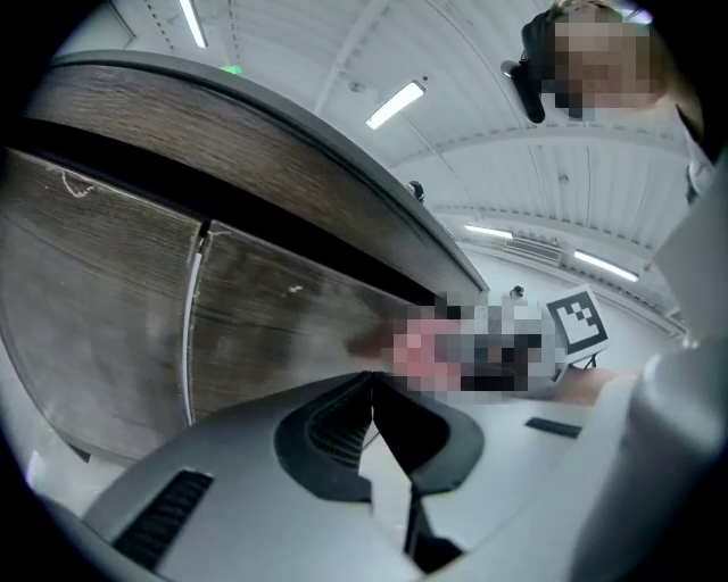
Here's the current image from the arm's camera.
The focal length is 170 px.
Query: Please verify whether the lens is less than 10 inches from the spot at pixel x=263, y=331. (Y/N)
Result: Y.
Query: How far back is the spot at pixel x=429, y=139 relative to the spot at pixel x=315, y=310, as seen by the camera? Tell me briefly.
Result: 79.0 inches, approximately.
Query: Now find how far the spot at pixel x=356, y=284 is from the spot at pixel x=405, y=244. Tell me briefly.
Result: They're about 2.4 inches apart.
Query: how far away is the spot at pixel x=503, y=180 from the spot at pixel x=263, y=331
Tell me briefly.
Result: 138.7 inches or so.
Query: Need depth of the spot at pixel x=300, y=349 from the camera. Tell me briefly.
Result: Maybe 6.0 inches.
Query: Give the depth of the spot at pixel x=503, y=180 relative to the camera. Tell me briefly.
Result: Estimated at 81.2 inches.
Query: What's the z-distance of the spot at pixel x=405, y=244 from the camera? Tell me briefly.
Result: The spot at pixel x=405, y=244 sits about 6.3 inches away.
